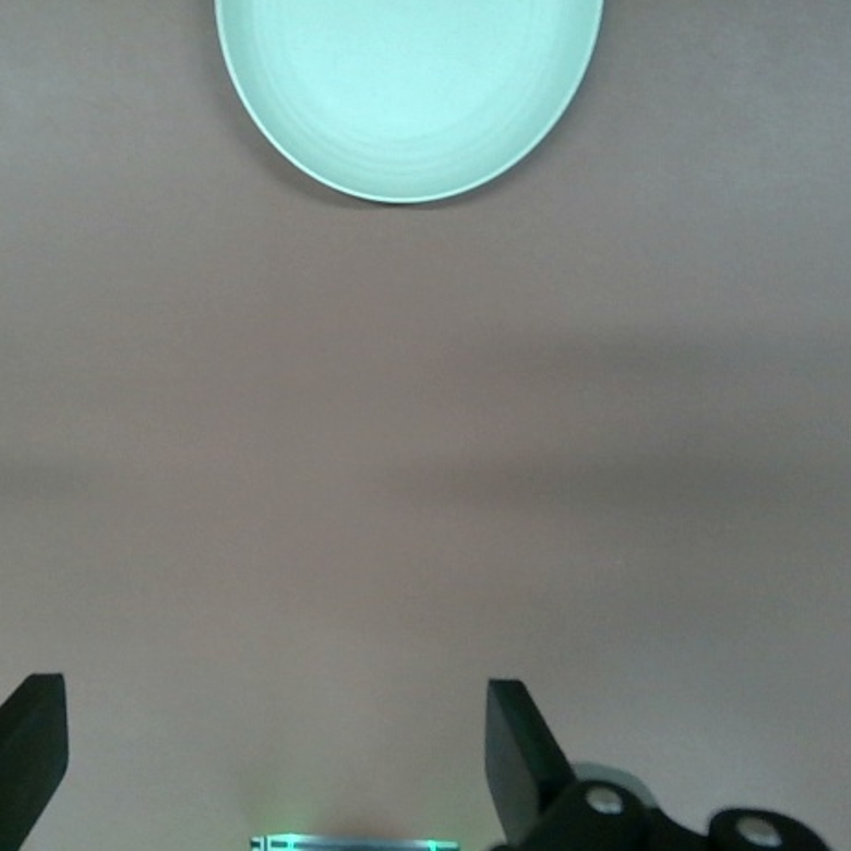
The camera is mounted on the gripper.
fingertip-to-plate located at (401, 95) displacement: 59 mm right, 240 mm up, 316 mm forward
